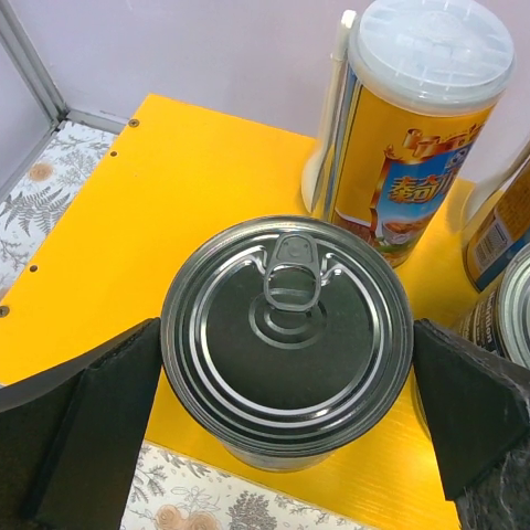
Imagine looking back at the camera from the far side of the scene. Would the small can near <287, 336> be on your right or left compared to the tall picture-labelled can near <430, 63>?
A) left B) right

B

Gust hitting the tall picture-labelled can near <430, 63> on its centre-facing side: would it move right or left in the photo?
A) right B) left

A

